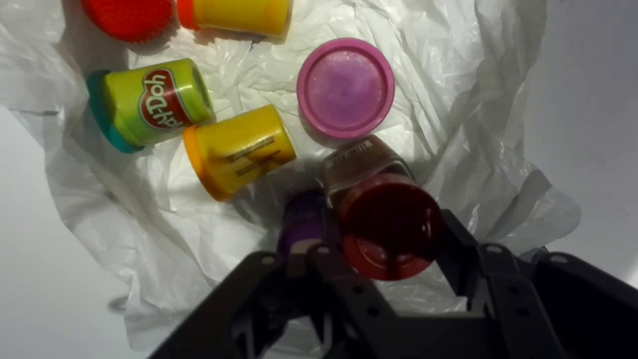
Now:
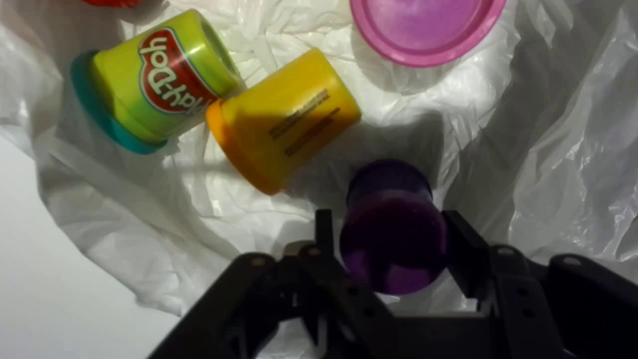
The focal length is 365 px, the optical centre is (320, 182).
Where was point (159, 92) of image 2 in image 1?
[151, 113]
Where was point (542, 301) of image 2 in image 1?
on the gripper
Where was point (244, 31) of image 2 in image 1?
[223, 80]
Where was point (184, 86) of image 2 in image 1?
[171, 112]
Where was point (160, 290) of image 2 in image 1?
[118, 261]
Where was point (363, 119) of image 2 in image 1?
[296, 159]
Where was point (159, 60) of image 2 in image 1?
[157, 90]
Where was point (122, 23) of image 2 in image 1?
[129, 51]
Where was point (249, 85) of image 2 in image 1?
[218, 118]
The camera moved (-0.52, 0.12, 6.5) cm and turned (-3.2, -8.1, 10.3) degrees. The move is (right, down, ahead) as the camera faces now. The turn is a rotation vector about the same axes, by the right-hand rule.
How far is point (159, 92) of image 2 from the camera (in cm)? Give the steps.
In image 1: (151, 113)
Lens distortion: small
With the camera's turn undone = (151, 113) rotated by (3.2, 8.1, -10.3) degrees = (198, 122)
Parallax in x = 198 - 159 = 39 px
Pixels from centre = 198 - 320 = -122 px
Depth = (focal length × move right - pixels from centre × move ahead) / parallax = (365 × (-0.52) - (-122) × 6.5) / 39 = (-189.8 - (-793)) / 39 = 603.2 / 39 = 15.5 cm
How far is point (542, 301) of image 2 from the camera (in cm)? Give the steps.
In image 1: it moves with the camera, so can't triangulate
Depth by eye ≈ 9.2 cm
